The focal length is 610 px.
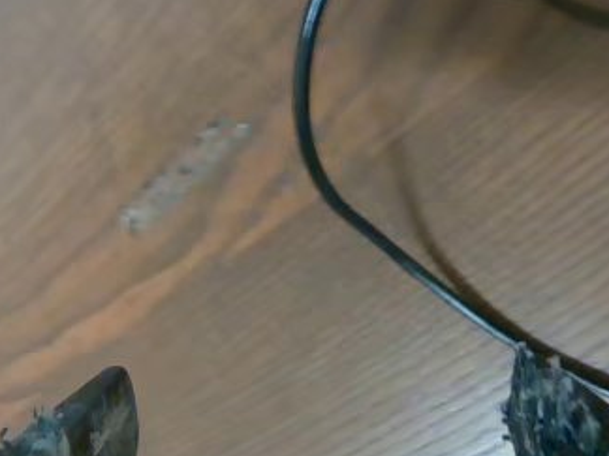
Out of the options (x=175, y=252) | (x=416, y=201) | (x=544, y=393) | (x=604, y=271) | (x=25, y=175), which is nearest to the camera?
(x=544, y=393)

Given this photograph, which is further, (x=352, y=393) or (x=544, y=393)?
(x=352, y=393)

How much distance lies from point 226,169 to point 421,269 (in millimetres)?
93

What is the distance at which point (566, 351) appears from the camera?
0.197 metres

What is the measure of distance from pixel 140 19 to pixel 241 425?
0.611 ft

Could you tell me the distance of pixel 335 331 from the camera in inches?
9.31

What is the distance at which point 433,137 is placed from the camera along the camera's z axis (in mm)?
215

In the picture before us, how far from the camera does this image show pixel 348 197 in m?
0.231

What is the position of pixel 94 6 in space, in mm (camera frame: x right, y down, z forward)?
(-101, -107, 290)

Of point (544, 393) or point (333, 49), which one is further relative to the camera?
point (333, 49)

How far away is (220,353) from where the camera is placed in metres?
0.263

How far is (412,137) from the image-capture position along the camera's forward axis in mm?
219

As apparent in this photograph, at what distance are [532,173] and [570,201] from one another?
15 mm

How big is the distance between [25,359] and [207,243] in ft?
0.446

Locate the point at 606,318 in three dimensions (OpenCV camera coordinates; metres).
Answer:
(0.095, 0.028, 0.191)

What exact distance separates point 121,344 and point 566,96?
219 mm

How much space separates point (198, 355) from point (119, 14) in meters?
0.162

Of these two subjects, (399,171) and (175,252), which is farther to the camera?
(175,252)

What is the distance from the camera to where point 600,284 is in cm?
19.2

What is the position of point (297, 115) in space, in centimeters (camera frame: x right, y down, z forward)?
(-0.2, -4.5, 24.0)

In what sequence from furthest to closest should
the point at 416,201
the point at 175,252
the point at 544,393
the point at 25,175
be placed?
1. the point at 25,175
2. the point at 175,252
3. the point at 416,201
4. the point at 544,393

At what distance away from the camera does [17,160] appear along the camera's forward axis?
1.048 feet

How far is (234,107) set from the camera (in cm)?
25.4
